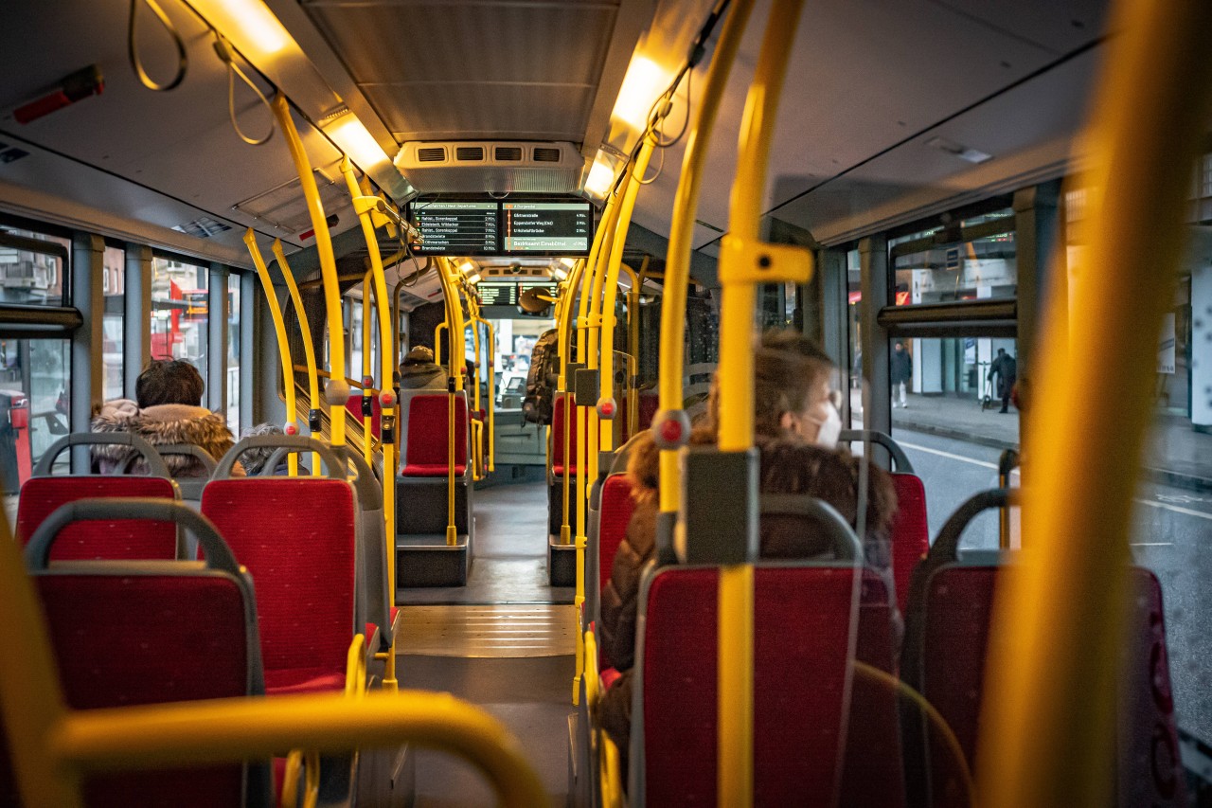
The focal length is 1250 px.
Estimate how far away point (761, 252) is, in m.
2.375
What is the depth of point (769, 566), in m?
2.569
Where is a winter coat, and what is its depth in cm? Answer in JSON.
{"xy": [773, 544], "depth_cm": 262.3}
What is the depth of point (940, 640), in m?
2.564
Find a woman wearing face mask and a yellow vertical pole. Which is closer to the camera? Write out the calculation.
Woman wearing face mask: pixel (784, 470), depth ≈ 247.1 cm
Yellow vertical pole: pixel (326, 273), depth ≈ 457.7 cm
Compare the depths: 247.1 < 457.7
Closer to the camera: woman wearing face mask
